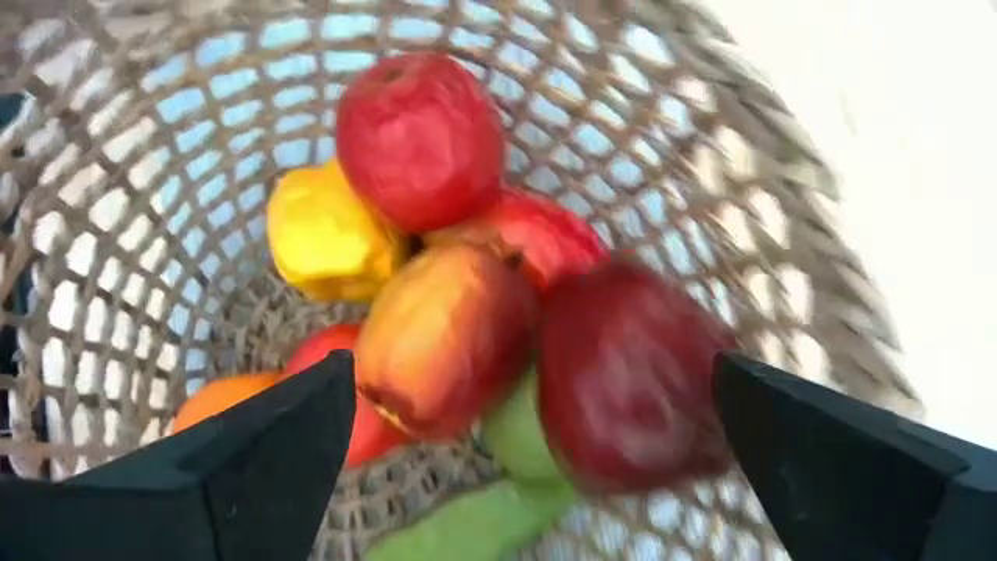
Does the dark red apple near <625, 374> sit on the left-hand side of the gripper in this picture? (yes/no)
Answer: No.
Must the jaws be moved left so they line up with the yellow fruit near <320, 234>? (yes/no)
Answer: Yes.
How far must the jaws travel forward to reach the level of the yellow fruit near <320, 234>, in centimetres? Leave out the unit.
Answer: 14.9
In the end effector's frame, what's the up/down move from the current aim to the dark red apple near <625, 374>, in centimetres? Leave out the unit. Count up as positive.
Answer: -1.3
